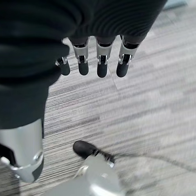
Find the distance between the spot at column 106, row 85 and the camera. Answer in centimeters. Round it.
71 centimetres
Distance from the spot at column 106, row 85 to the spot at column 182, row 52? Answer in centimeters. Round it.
46 centimetres
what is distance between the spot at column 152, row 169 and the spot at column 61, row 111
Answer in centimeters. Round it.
50 centimetres
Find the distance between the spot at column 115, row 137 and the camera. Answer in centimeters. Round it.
59 centimetres
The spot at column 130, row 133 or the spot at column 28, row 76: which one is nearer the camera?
the spot at column 28, row 76
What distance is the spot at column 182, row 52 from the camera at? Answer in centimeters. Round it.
75 centimetres
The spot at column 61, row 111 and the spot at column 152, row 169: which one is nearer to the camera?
the spot at column 152, row 169
